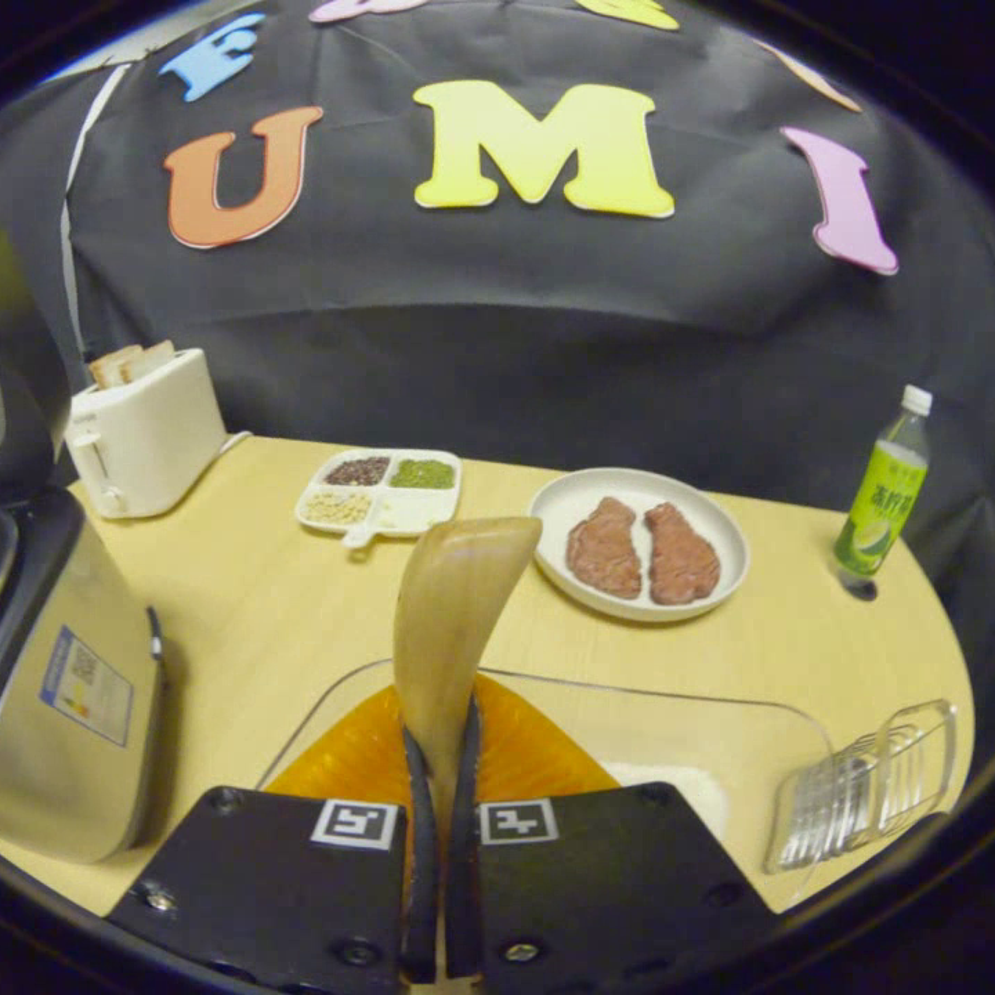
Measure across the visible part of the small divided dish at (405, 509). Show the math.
Physical size ≈ 16.8 cm
Edges: (299, 498), (458, 498)
Apparent size = 458 - 299 = 159 px
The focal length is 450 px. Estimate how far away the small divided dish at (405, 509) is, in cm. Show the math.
Distance from the camera = focal length * physical size / apparent size = 450 * 16.8 / 159 = 47.5 cm
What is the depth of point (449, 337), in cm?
56.4
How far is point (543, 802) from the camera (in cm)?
6.4
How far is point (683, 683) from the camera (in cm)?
24.9
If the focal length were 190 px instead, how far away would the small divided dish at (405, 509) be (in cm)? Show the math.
Distance from the camera = focal length * physical size / apparent size = 190 * 16.8 / 159 = 20.1 cm
